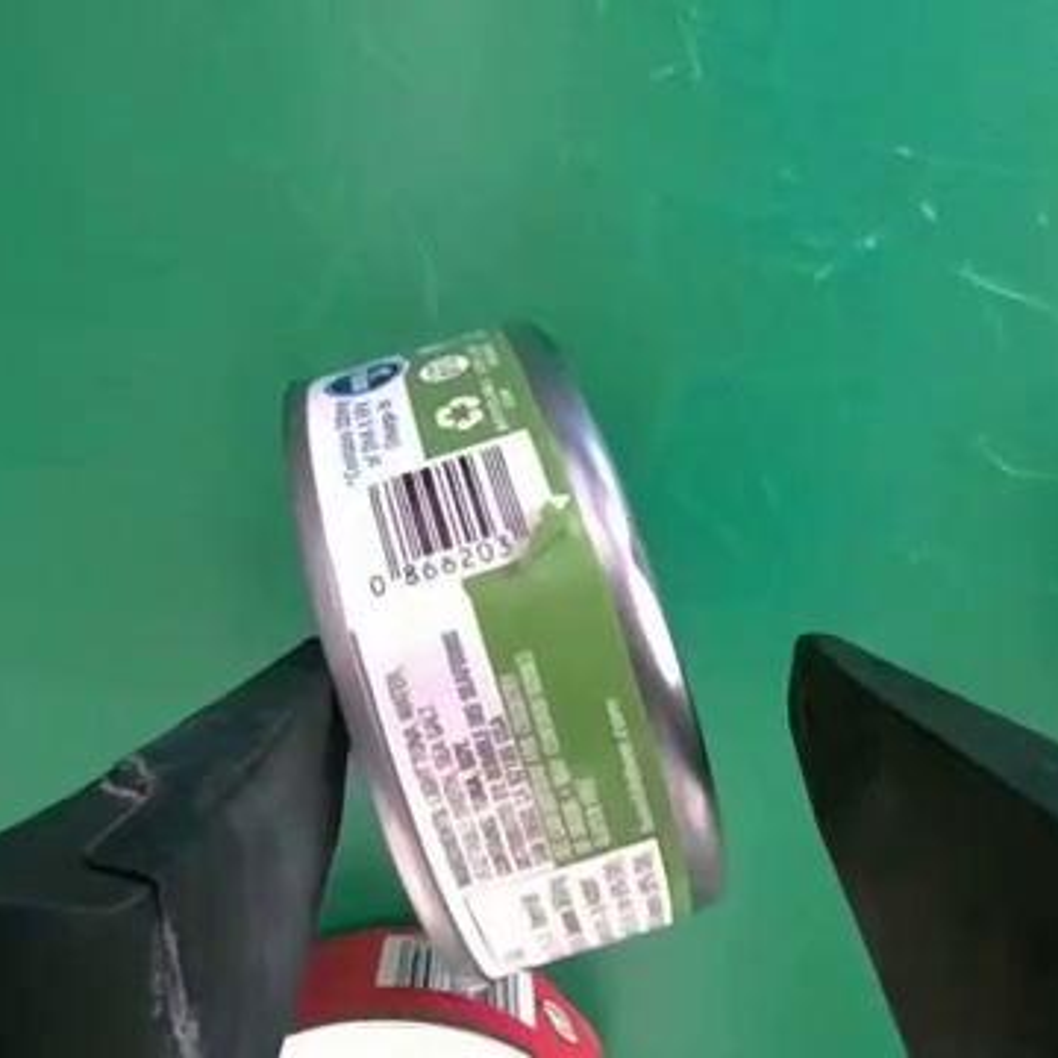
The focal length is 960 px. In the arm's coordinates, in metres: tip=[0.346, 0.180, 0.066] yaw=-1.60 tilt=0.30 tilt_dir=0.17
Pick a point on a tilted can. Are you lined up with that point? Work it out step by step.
Tilted can: at (495, 662)
Spot straight below the gripper: (595, 685)
Error right in the image ≈ -0.011 m
Error up in the image ≈ 0.006 m
Image right, in the arm's axes = (cos(yaw), sin(yaw)) = (cos(-1.60), sin(-1.60)) = (-0.029, -1.000)
Image up, in the arm's axes = (-sin(yaw), cos(yaw)) = (1.000, -0.029)
Move = error right * image right + error up * image up = -0.011 * (-0.029, -1.000) + 0.006 * (1.000, -0.029) = (0.006, 0.011) m
New position = tip + move = (0.346, 0.180) + (0.006, 0.011) = (0.352, 0.191) m
Length of the move = sqrt(0.006^2 + 0.011^2) = 0.013 m
Lined up (within 0.02 m)? 0.013 < 0.02, so yes
